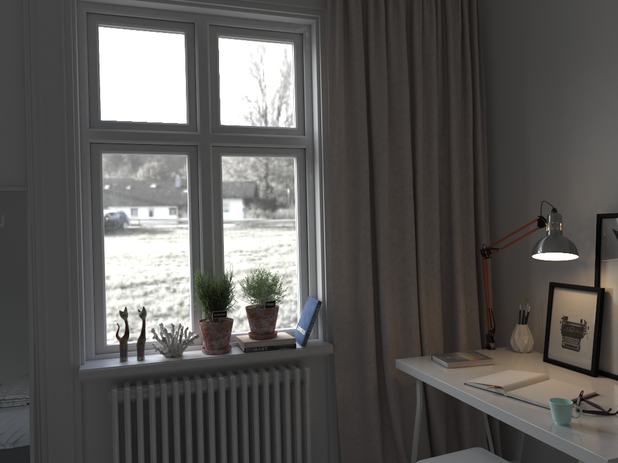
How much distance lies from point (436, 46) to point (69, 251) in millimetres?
1920

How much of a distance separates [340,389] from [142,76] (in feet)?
5.53

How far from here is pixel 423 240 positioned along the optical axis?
8.42ft

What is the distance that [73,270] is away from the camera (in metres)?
2.17

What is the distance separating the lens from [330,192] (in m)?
2.46

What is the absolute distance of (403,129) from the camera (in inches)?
99.6

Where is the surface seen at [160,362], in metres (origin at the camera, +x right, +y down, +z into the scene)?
(-0.62, 0.55, 2.22)

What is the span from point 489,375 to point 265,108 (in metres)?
1.54

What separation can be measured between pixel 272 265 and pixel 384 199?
623mm

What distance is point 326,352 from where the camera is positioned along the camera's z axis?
2.45 m

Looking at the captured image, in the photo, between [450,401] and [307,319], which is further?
[450,401]

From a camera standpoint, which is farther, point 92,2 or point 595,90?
point 92,2

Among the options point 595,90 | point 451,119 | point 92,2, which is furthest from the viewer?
point 451,119

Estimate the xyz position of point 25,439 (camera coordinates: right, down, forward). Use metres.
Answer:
(-1.09, 0.80, 2.05)

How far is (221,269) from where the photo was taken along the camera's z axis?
248 centimetres

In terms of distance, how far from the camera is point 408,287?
99.6 inches

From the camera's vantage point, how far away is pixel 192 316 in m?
2.44

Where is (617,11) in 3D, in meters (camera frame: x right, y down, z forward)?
(1.17, -0.83, 2.03)

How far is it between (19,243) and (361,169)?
4.79 feet

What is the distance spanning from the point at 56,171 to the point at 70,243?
294mm

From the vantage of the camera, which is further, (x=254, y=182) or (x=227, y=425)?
(x=254, y=182)

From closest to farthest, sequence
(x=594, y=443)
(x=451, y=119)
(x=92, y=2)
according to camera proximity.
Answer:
(x=594, y=443)
(x=92, y=2)
(x=451, y=119)

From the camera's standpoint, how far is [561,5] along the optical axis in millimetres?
2283
